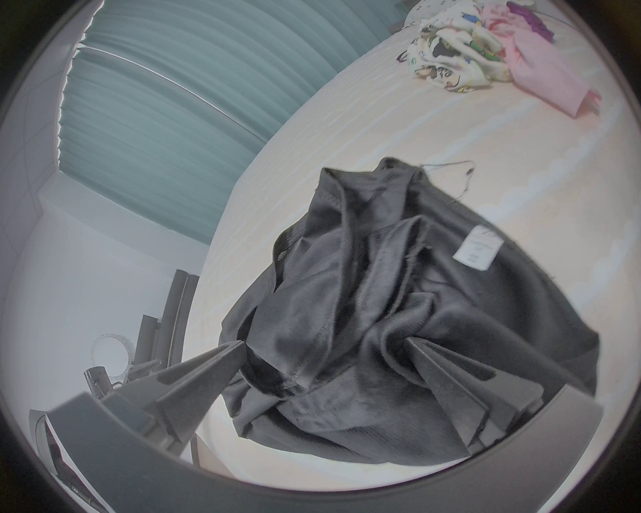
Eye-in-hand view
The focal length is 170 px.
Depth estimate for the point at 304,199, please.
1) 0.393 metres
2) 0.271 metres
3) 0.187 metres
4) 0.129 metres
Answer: 2
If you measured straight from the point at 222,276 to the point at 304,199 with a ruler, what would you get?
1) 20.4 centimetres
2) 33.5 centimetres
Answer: 2
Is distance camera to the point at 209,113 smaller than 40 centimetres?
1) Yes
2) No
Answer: 2
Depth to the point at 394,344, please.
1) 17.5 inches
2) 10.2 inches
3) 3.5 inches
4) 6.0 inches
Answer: 3
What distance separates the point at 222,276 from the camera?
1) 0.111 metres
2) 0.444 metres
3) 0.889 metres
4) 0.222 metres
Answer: 2
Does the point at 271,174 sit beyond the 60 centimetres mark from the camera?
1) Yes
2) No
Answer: 2
